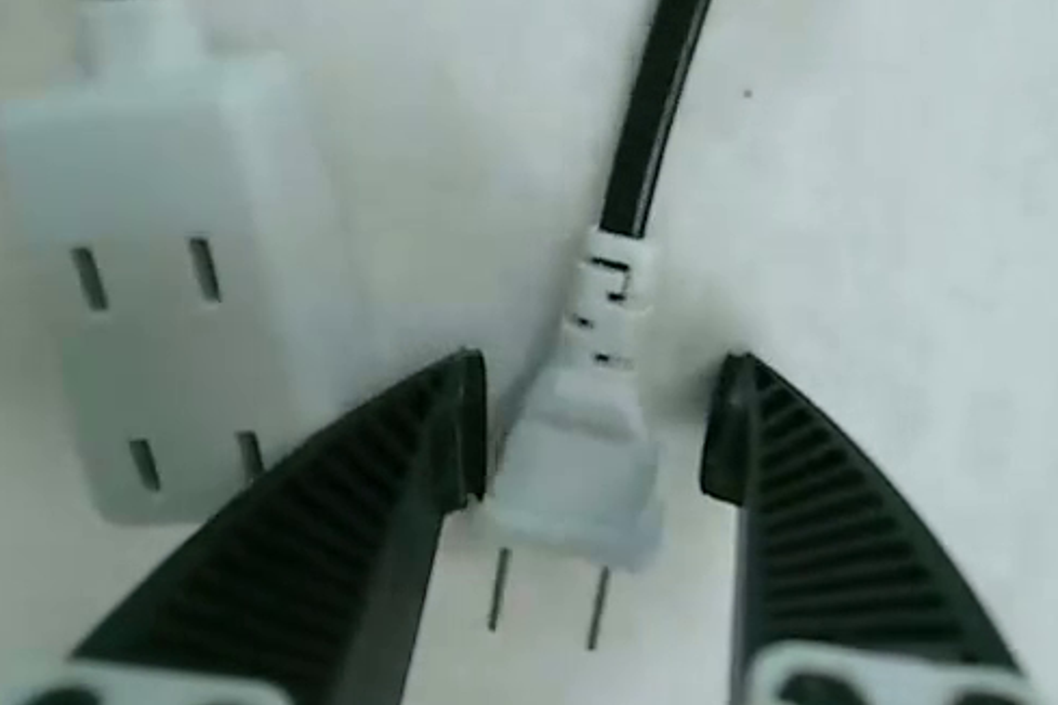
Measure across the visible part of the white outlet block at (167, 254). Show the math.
True span ≈ 3.7 cm
Opposite edges: (41, 291), (336, 206)
Apparent span = sqrt((336 - 41)^2 + (291 - 206)^2) = 307 px
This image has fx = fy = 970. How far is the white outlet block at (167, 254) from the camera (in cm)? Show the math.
Depth = focal length * true span / apparent span = 970 * 3.7 / 307 = 11.7 cm
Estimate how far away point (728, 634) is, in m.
0.150
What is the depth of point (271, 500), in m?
0.103
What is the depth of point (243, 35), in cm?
12.2
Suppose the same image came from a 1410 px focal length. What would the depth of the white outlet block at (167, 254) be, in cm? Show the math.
Depth = focal length * true span / apparent span = 1410 * 3.7 / 307 = 17.0 cm
